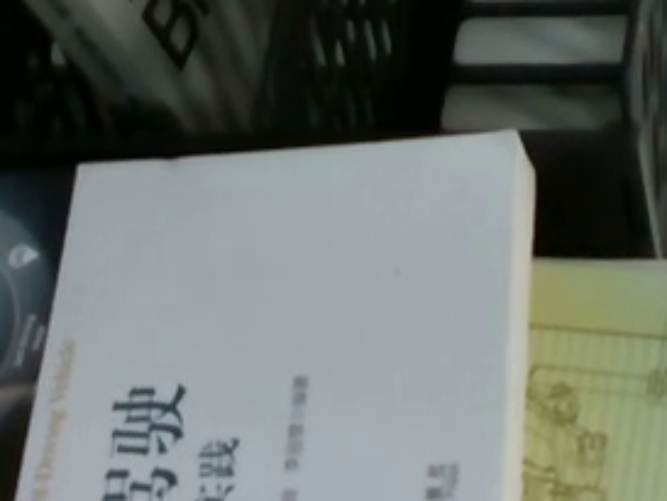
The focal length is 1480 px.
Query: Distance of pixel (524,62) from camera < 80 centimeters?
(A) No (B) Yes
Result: B
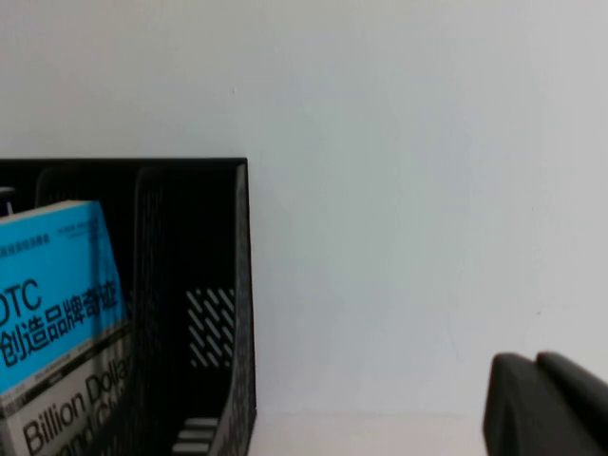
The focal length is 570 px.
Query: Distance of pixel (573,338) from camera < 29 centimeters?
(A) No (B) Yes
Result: A
